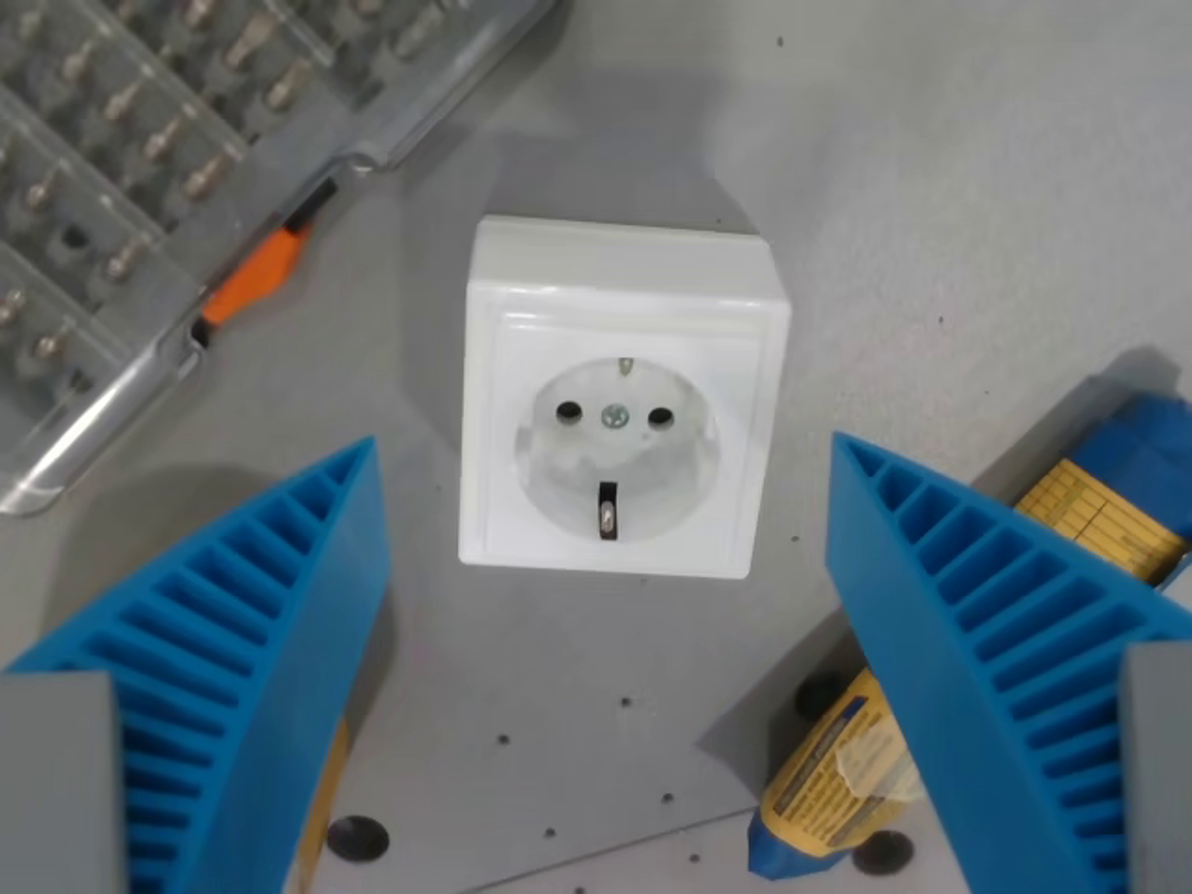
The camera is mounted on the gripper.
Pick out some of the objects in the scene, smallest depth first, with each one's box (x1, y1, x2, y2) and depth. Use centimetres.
- clear plastic organizer case: [0, 0, 553, 514], 22.3 cm
- white power socket: [460, 216, 790, 577], 22.9 cm
- orange black tool: [194, 179, 337, 345], 23.1 cm

